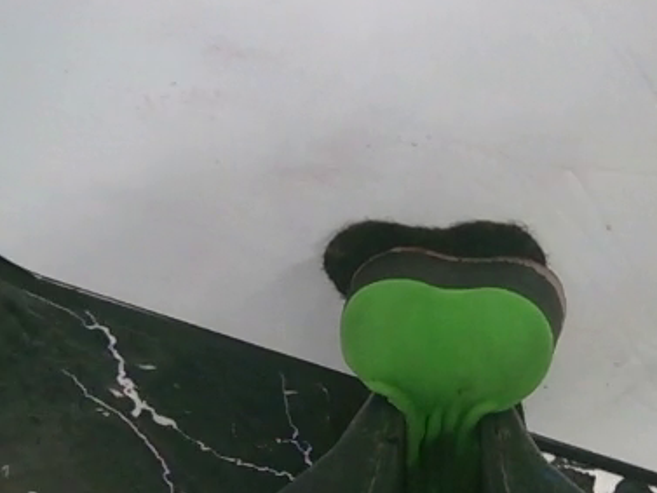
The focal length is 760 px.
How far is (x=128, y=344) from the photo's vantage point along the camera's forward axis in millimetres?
167

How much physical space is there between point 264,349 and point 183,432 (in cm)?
2.6

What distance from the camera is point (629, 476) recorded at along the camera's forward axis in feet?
0.59

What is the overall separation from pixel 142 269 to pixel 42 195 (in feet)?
0.07

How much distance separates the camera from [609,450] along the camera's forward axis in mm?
177

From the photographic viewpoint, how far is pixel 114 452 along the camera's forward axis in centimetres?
17.0

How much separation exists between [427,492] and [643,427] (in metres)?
0.08

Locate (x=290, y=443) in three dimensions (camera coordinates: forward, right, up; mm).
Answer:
(173, -8, -45)

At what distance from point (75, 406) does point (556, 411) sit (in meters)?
0.11

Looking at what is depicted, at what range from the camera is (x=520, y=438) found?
110 millimetres

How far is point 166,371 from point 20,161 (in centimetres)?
5.0

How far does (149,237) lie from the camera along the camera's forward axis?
162 mm

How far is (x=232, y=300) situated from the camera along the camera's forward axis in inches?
6.51

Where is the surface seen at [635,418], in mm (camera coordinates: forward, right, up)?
(173, 75, -42)

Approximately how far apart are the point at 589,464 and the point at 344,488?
112mm

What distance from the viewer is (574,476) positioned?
180 millimetres

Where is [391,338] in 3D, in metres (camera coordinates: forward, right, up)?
(0.123, 0.010, -0.015)

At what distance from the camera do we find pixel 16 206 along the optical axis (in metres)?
0.16
